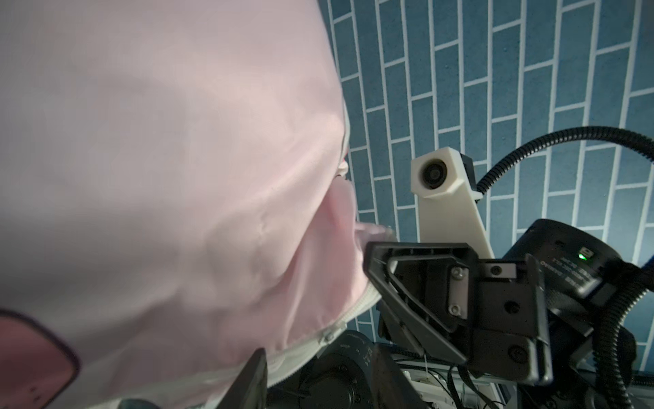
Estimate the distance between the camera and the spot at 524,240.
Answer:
approx. 7.6 in
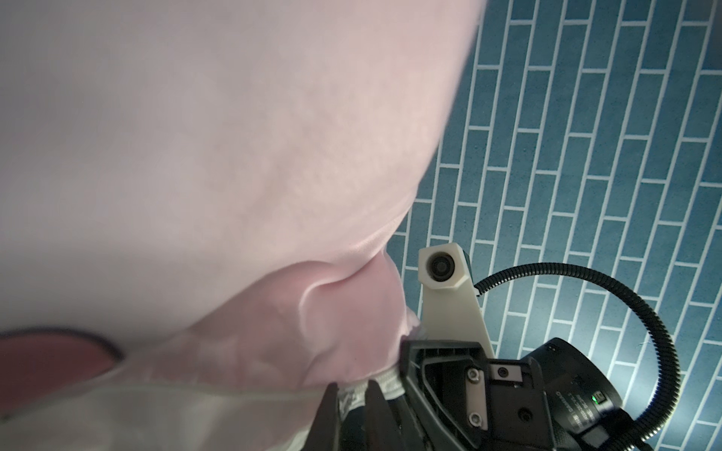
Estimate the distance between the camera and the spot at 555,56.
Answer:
approx. 16.0 in
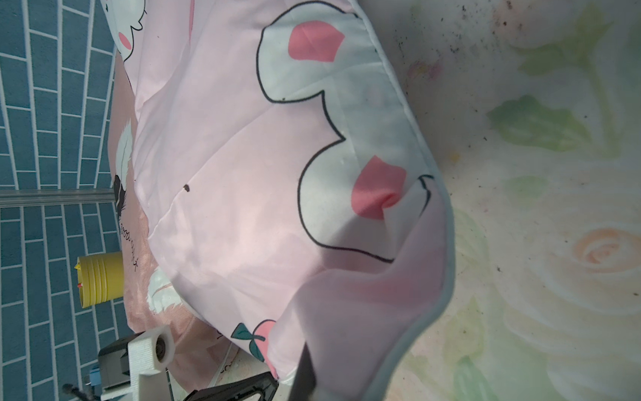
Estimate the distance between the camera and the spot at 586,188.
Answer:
approx. 5.9 in
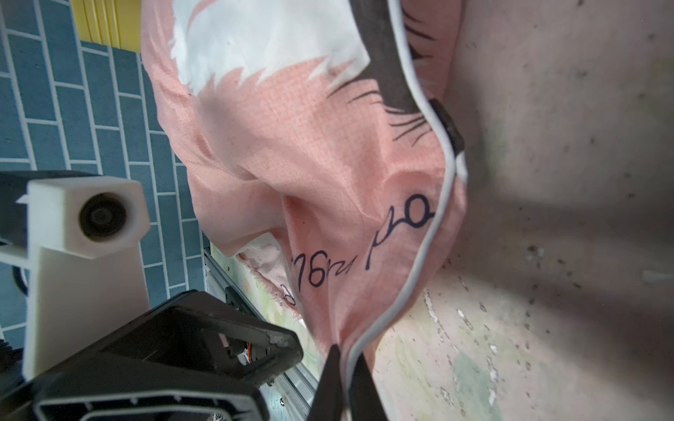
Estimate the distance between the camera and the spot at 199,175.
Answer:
approx. 10.9 in
